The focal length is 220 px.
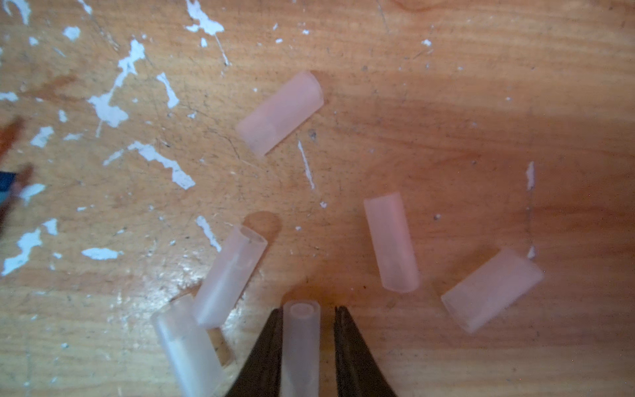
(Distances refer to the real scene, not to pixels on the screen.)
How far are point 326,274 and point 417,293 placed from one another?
0.04 meters

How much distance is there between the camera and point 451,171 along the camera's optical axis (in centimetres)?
10.2

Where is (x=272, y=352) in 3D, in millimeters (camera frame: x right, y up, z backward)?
(-12, -47, -69)

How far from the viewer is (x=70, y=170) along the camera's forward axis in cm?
9.6

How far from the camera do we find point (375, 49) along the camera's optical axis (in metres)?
0.10

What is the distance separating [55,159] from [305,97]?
11.1 centimetres

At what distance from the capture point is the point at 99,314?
0.10m

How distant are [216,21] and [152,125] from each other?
0.05m

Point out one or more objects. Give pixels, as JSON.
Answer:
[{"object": "clear pen cap", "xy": [300, 343]}]

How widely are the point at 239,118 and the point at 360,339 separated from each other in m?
0.09

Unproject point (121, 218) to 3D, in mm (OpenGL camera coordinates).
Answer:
(-82, -11, -96)

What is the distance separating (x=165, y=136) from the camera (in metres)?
0.10

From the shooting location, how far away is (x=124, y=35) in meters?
0.10

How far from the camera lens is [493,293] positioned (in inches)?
3.60

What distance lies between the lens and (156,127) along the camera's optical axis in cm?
9.7
